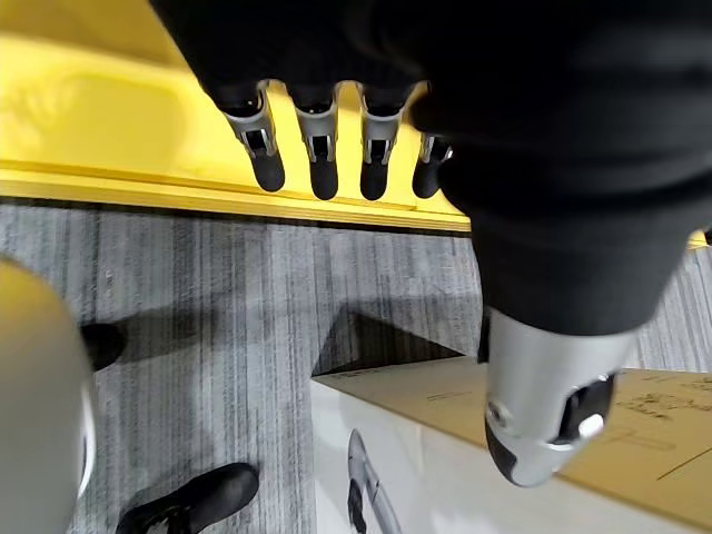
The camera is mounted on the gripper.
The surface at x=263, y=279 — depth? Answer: 57.9 cm.
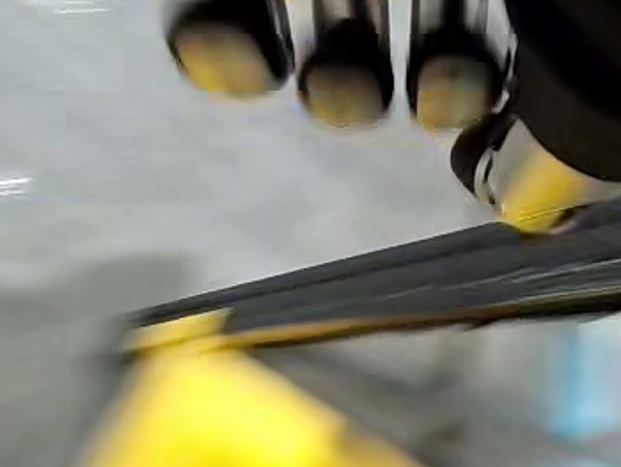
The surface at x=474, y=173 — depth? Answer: 12.6 cm.
